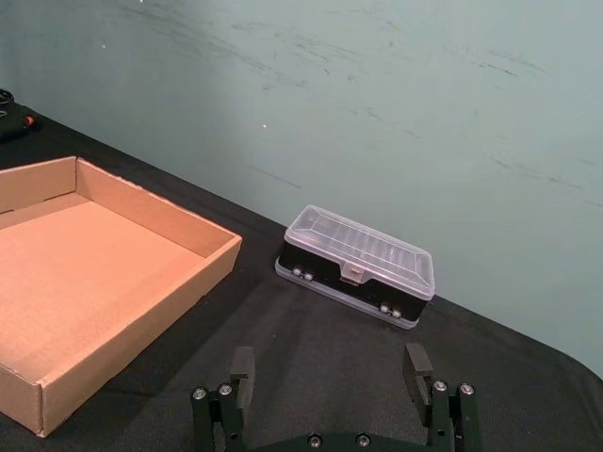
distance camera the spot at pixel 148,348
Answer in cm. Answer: 25.5 cm
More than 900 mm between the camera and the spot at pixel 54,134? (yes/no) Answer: No
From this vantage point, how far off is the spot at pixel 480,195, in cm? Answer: 63.3 cm
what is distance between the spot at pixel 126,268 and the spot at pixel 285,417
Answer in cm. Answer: 18.0 cm
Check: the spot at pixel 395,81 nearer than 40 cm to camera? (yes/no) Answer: No
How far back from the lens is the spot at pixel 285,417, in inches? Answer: 9.6 in
